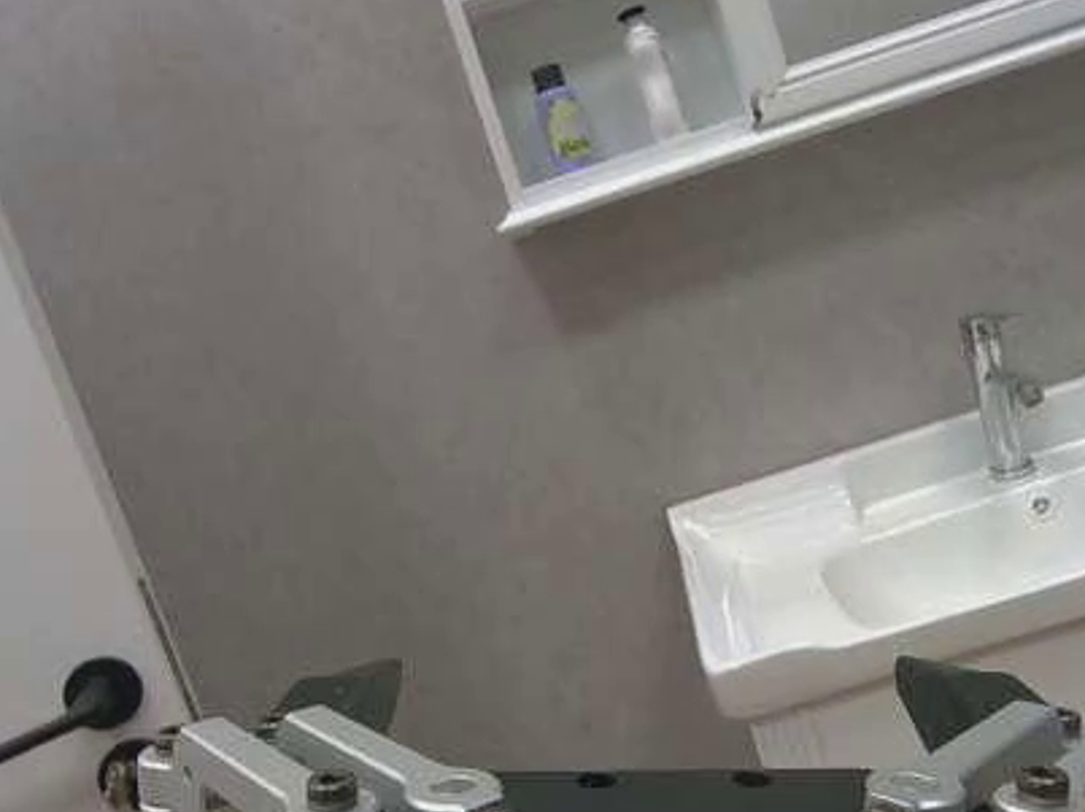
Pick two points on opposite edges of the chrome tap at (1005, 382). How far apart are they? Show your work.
Physical size ≈ 14.1 cm
Opposite edges: (990, 314), (1025, 472)
Size in the image = √((1025 - 990)² + (472 - 314)²) = 162 px
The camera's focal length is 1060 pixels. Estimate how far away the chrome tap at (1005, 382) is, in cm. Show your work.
Depth = focal length · physical size / size in the image = 1060 · 14.1 / 162 = 92.3 cm
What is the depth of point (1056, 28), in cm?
88.5
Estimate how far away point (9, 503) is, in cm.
55.7
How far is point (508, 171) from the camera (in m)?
0.83
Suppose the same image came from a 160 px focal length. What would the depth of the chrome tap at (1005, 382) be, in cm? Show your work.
Depth = focal length · physical size / size in the image = 160 · 14.1 / 162 = 13.9 cm
